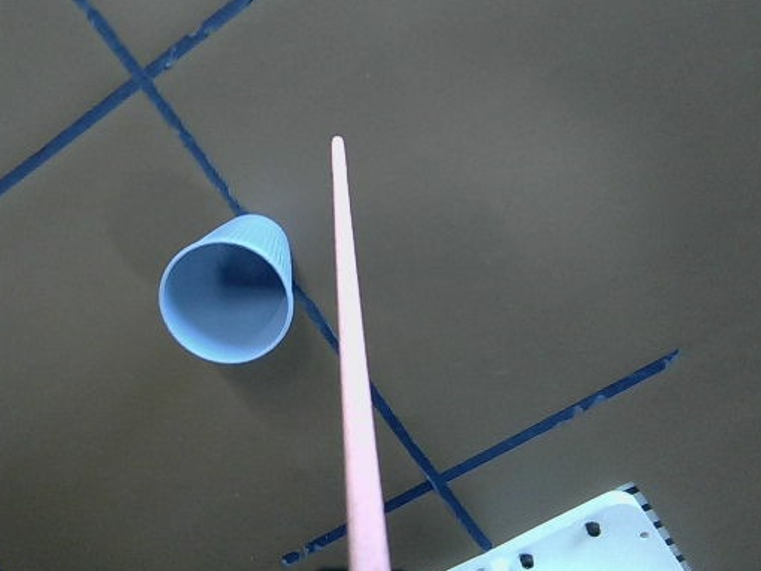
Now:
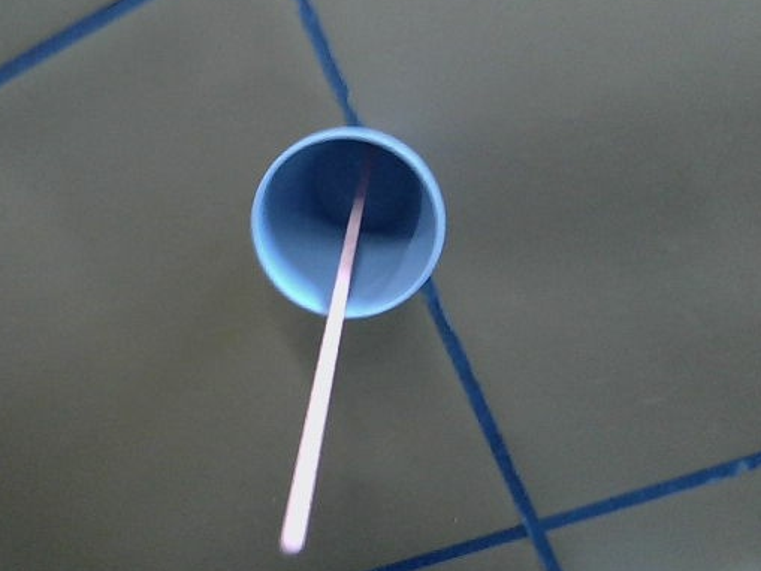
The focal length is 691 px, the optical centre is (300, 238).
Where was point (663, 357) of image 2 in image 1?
[500, 340]
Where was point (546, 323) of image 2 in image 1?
[410, 330]
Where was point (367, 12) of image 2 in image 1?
[229, 127]
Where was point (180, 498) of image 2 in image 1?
[165, 507]
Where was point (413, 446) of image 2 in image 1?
[333, 437]
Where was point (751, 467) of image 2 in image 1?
[584, 408]
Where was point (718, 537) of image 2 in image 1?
[571, 465]
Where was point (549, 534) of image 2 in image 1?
[449, 484]
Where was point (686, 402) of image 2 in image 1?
[525, 370]
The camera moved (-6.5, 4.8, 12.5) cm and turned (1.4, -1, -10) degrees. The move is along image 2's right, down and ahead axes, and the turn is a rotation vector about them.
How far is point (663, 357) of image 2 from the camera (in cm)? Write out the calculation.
In image 1: (500, 340)
Lens distortion: small
With the camera's turn undone = (500, 340) rotated by (-1.4, 1, 10) degrees = (492, 392)
Parallax in x = 492 - 663 = -171 px
Pixels from centre = 492 - 300 = 192 px
Depth = (focal length * move right - pixels from centre * move ahead) / parallax = (691 * (-6.5) - 192 * 12.5) / (-171) = (-4491.5 - 2400) / (-171) = -6891.5 / (-171) = 40.3 cm
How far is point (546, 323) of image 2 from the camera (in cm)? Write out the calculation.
In image 1: (410, 330)
Lens distortion: small
With the camera's turn undone = (410, 330) rotated by (-1.4, 1, 10) degrees = (404, 366)
Parallax in x = 404 - 546 = -142 px
Pixels from centre = 404 - 300 = 104 px
Depth = (focal length * move right - pixels from centre * move ahead) / parallax = (691 * (-6.5) - 104 * 12.5) / (-142) = (-4491.5 - 1300) / (-142) = -5791.5 / (-142) = 40.8 cm
